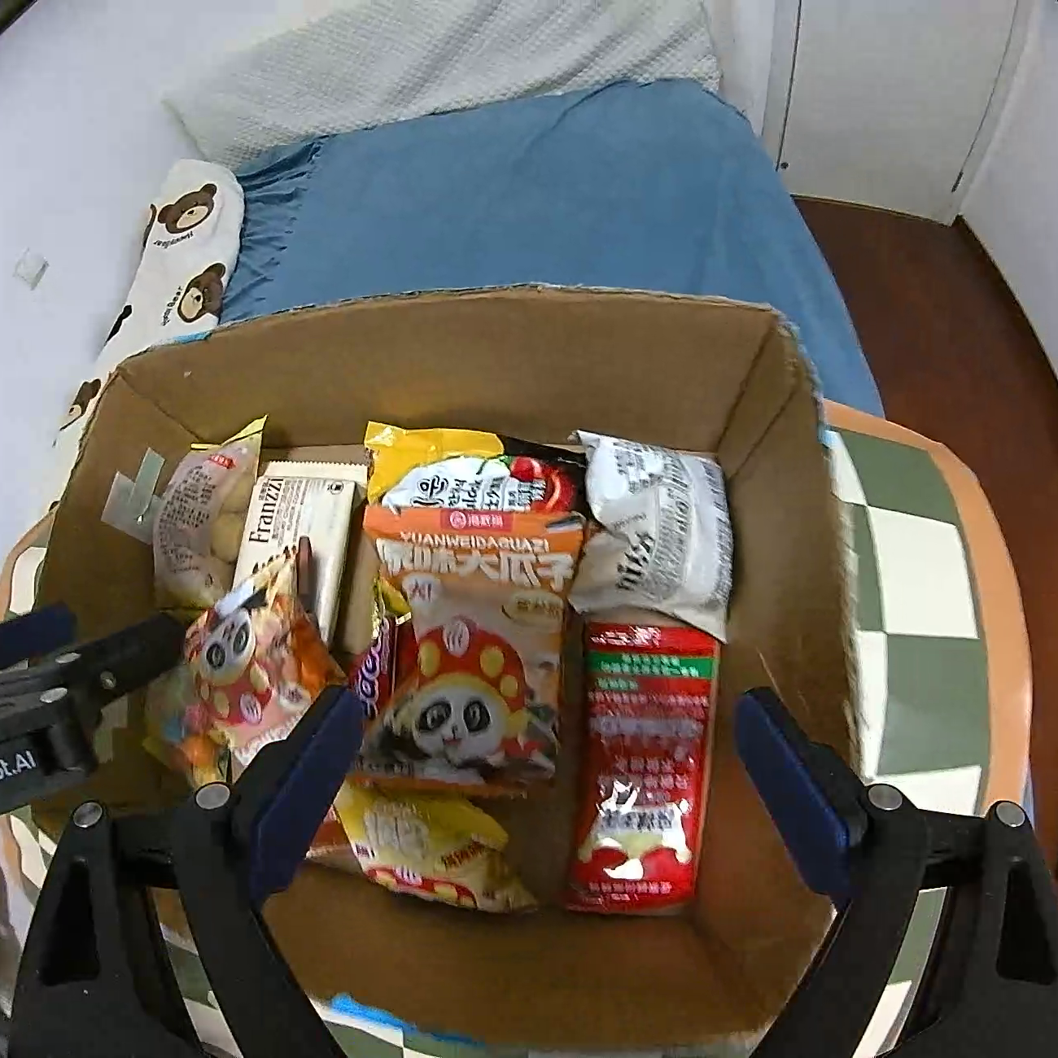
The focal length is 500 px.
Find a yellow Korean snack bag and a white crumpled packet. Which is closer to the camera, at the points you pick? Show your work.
Yellow Korean snack bag: pixel (461, 472), depth ~ 24.8 cm
White crumpled packet: pixel (657, 529), depth ~ 20.9 cm
Compare the depths: 20.9 < 24.8
Closer: white crumpled packet
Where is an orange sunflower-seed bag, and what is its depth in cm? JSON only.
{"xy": [478, 644], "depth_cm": 18.0}
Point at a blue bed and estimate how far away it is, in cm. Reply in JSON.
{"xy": [551, 212], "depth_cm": 82.1}
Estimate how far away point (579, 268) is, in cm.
76.5
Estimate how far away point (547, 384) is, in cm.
22.0
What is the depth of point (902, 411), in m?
1.096
